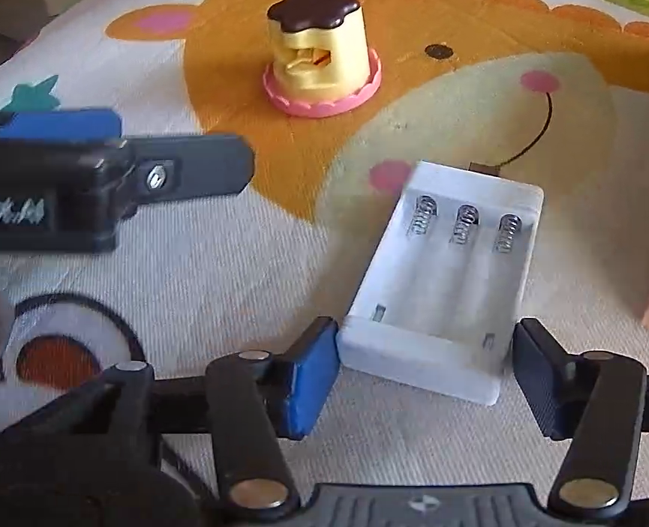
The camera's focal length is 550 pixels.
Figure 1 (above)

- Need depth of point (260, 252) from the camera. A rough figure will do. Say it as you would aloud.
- Twenty centimetres
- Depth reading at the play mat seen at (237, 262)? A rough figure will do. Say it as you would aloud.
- Twenty centimetres
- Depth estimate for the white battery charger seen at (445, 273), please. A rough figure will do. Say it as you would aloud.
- Fifteen centimetres
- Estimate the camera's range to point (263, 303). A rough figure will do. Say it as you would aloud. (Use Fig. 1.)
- Nineteen centimetres
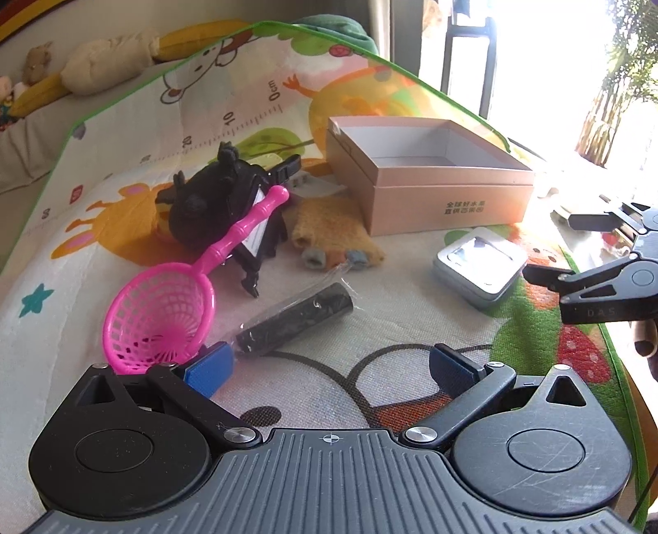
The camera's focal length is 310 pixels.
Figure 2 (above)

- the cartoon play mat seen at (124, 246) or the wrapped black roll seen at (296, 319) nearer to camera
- The wrapped black roll
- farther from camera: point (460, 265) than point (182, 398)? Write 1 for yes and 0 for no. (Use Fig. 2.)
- 1
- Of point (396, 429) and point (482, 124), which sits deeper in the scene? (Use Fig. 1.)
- Point (482, 124)
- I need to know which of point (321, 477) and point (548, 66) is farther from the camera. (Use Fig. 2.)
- Point (548, 66)
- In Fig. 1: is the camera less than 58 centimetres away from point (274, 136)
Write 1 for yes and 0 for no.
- 1
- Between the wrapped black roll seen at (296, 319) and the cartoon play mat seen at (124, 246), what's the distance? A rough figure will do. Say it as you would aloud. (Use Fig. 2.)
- Twenty-one centimetres
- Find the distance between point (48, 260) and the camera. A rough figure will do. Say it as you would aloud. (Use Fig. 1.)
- Twenty-two centimetres
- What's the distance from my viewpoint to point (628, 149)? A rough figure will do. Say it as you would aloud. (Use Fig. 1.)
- Twenty-one centimetres
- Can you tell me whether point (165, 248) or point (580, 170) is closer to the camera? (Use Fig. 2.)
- Point (165, 248)
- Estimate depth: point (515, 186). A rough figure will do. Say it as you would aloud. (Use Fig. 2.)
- Twenty-eight centimetres
